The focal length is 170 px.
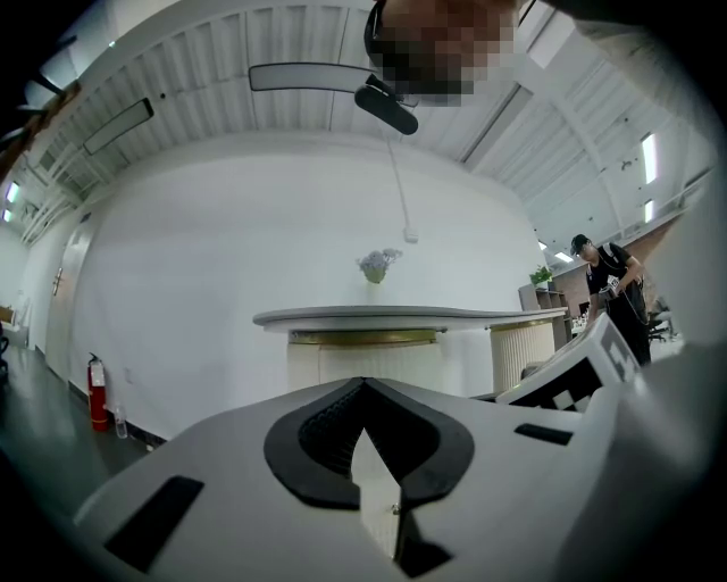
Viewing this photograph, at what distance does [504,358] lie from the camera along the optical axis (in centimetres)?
55.1

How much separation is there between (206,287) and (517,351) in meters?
1.453

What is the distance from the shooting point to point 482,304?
1.025 metres

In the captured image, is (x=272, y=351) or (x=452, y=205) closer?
(x=272, y=351)

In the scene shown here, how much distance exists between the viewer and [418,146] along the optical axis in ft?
4.882

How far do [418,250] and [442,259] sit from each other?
7.05 inches

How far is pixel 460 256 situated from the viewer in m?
1.100

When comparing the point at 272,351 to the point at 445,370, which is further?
the point at 445,370

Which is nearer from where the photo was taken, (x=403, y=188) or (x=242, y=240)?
(x=242, y=240)

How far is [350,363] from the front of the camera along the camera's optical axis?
10.80 inches

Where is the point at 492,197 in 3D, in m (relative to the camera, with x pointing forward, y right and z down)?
(1.519, 1.456, -1.065)

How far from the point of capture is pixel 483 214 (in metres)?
1.348

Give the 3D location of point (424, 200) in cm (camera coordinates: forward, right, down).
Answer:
(119.3, 47.1, -70.4)

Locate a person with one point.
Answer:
[608,285]

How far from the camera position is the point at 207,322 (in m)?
0.665

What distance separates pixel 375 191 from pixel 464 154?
1.444 meters

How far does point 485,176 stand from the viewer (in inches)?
65.41

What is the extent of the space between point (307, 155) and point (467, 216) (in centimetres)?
141.4
